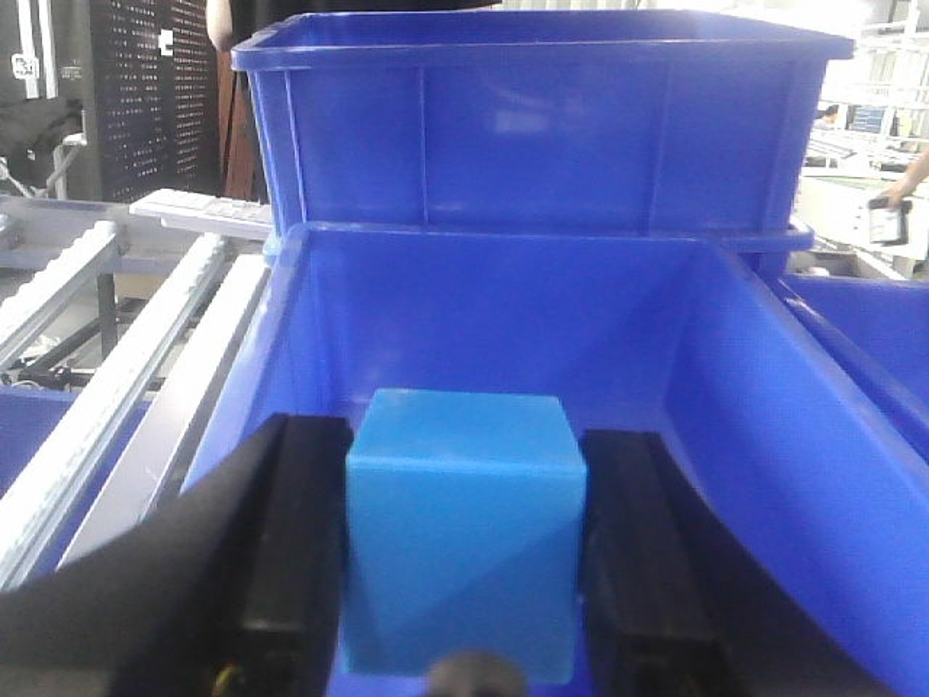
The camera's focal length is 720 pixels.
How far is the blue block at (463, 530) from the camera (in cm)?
11.7
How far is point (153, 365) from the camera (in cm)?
73.7
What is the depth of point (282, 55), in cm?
52.5
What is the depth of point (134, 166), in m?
2.208
